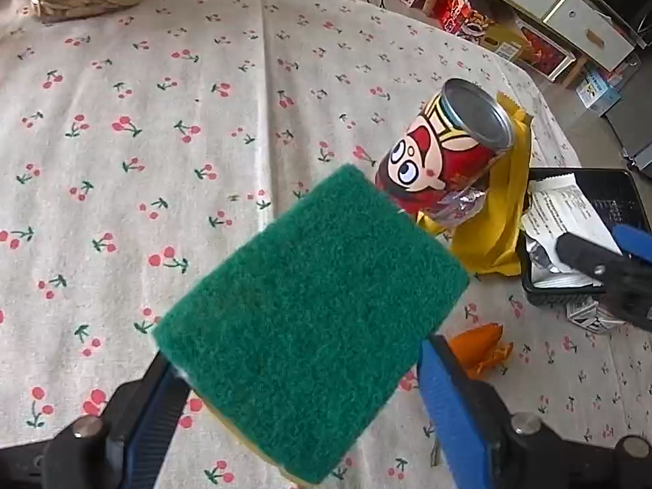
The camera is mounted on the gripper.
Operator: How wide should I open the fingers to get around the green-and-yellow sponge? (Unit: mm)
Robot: 56 millimetres
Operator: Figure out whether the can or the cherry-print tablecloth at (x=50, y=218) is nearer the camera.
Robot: the cherry-print tablecloth
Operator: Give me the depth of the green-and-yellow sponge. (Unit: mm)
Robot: 104 millimetres
